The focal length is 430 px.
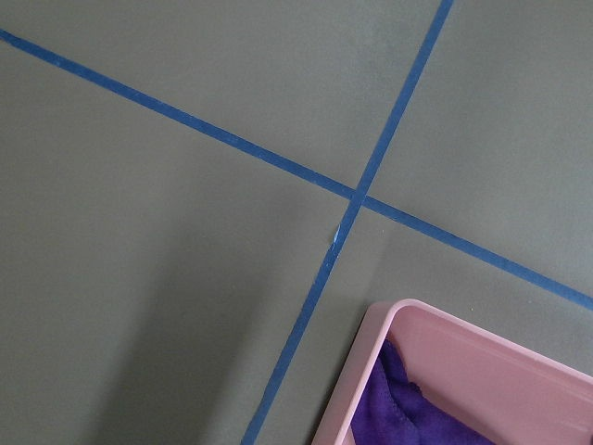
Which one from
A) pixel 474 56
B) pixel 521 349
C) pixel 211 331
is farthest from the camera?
pixel 474 56

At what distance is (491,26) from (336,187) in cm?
20.6

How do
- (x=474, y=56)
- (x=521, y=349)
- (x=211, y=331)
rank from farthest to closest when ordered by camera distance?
(x=474, y=56) > (x=211, y=331) > (x=521, y=349)

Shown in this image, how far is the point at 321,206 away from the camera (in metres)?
0.370

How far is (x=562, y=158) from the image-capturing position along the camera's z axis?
1.242 feet

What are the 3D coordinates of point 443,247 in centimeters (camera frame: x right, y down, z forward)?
(12.5, 2.3, 36.9)

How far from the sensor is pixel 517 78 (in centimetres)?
38.4

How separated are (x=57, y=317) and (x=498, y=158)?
1.314 feet

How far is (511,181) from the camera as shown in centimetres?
37.6

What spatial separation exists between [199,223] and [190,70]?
136mm

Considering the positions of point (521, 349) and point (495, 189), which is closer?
point (521, 349)

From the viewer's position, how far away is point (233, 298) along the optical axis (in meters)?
0.361

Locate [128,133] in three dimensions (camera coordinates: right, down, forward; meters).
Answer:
(-0.147, -0.076, 0.372)

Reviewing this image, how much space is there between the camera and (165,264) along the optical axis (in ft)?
1.190

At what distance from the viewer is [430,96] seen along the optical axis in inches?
14.99

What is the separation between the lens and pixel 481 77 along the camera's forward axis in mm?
383

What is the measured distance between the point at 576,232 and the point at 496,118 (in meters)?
0.122

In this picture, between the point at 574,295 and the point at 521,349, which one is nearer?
the point at 521,349

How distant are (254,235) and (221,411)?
14.7 cm

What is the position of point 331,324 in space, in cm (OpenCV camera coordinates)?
(2.8, 8.8, 36.1)

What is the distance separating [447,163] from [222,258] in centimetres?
21.2

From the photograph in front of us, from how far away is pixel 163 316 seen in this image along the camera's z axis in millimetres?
359

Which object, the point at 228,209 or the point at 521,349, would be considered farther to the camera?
the point at 228,209
